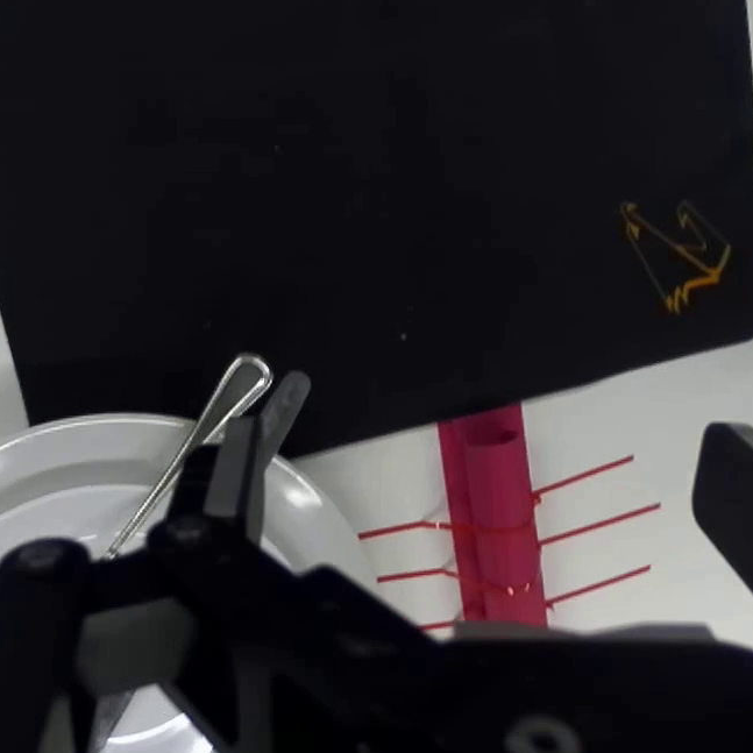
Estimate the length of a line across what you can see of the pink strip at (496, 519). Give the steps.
Real size: about 3.9 cm
Edges: (453, 525), (532, 515)
Size in the image = sqrt((532 - 453)^2 + (525 - 515)^2) = 80 px
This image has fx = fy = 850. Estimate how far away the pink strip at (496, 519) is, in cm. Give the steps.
Depth = focal length * real size / size in the image = 850 * 3.9 / 80 = 41.4 cm
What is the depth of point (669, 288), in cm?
40.7
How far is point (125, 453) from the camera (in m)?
0.35
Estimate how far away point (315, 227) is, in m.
0.37
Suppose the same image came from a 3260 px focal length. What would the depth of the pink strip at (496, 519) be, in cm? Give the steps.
Depth = focal length * real size / size in the image = 3260 * 3.9 / 80 = 158.9 cm
